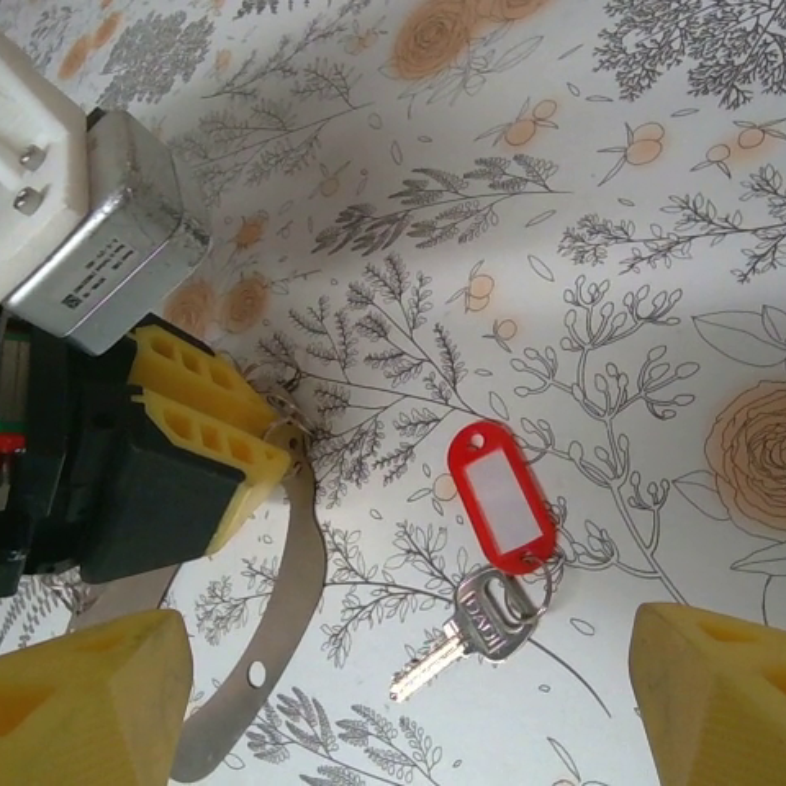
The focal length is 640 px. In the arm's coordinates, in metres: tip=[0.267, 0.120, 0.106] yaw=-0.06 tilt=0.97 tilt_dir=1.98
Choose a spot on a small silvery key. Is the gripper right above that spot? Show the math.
Small silvery key: pixel (472, 641)
Going straight down, the gripper lands at: (606, 641)
Error right in the picture ≈ -0.039 m
Error up in the picture ≈ 0.001 m
Picture right, in the arm's axes = (cos(yaw), sin(yaw)) = (cos(-0.06), sin(-0.06)) = (0.998, -0.060)
Picture up, in the arm's axes = (-sin(yaw), cos(yaw)) = (0.060, 0.998)
Move = error right * picture right + error up * picture up = -0.039 * (0.998, -0.060) + 0.001 * (0.060, 0.998) = (-0.039, 0.003) m
Target = tip + move = (0.267, 0.120) + (-0.039, 0.003) = (0.228, 0.123) m
Length of the move = sqrt((-0.039)^2 + 0.003^2) = 0.039 m
Lined up (within 0.02 m)? 0.039 >= 0.02, so no
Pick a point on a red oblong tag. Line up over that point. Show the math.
Red oblong tag: pixel (505, 500)
Going straight down, the gripper lands at: (606, 641)
Error right in the picture ≈ -0.023 m
Error up in the picture ≈ 0.040 m
Picture right, in the arm's axes = (cos(yaw), sin(yaw)) = (cos(-0.06), sin(-0.06)) = (0.998, -0.060)
Picture up, in the arm's axes = (-sin(yaw), cos(yaw)) = (0.060, 0.998)
Move = error right * picture right + error up * picture up = -0.023 * (0.998, -0.060) + 0.040 * (0.060, 0.998) = (-0.021, 0.041) m
Target = tip + move = (0.267, 0.120) + (-0.021, 0.041) = (0.246, 0.161) m
Length of the move = sqrt((-0.021)^2 + 0.041^2) = 0.046 m
Lined up before the move (within 0.02 m)? 0.046 >= 0.02, so no
